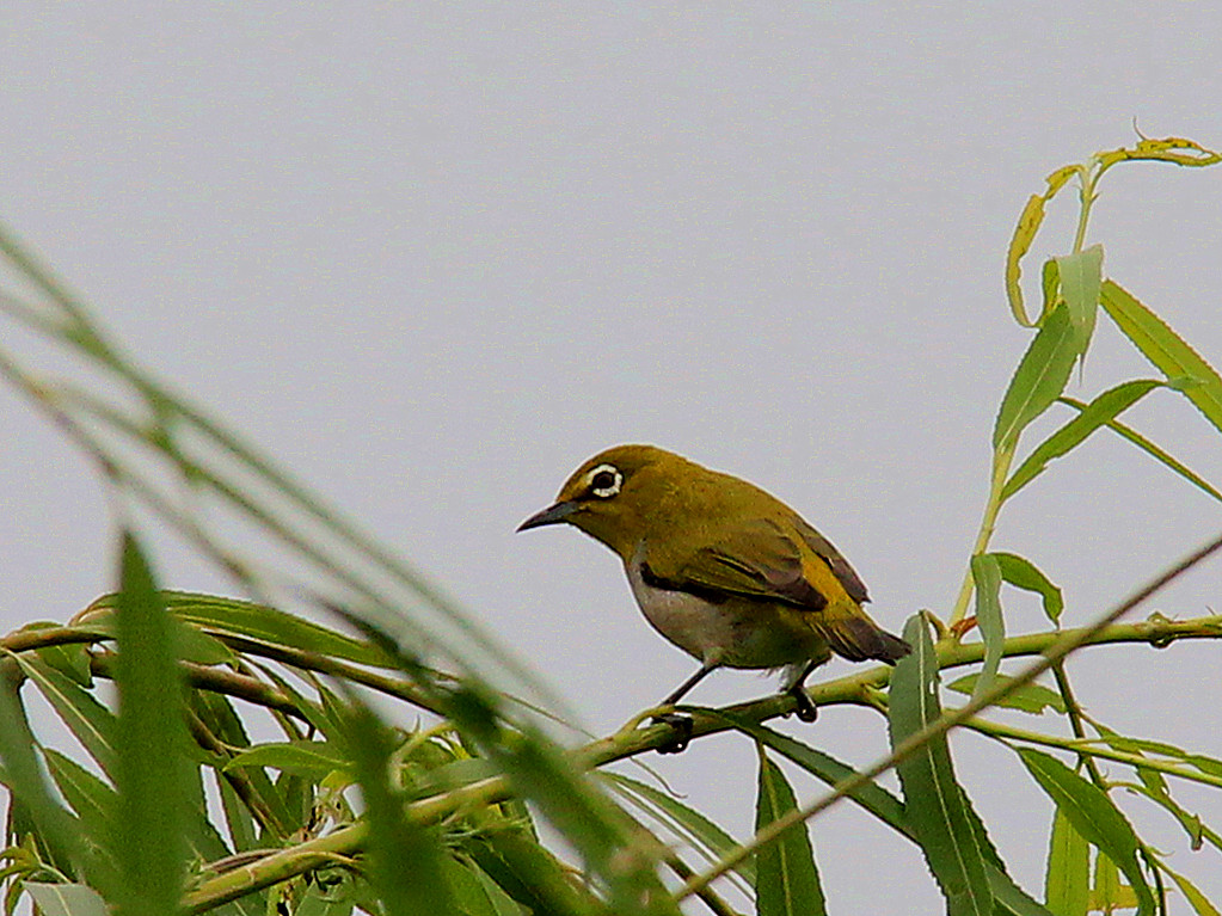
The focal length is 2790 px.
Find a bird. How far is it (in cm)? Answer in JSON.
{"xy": [720, 570], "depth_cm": 72.8}
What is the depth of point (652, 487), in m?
0.801
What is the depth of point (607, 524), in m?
0.801
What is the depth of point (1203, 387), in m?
0.581
